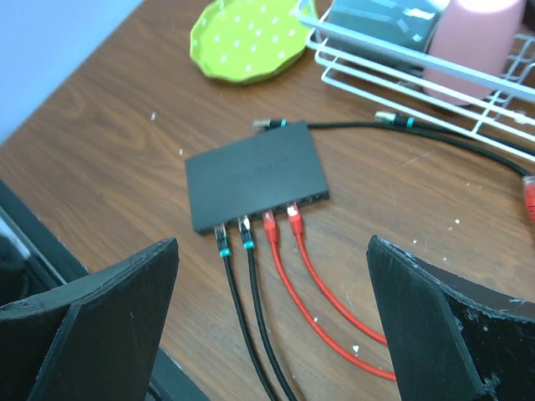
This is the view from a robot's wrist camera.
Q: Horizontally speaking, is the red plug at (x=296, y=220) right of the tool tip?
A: yes
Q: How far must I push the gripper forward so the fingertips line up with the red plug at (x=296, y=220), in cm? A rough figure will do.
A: 13
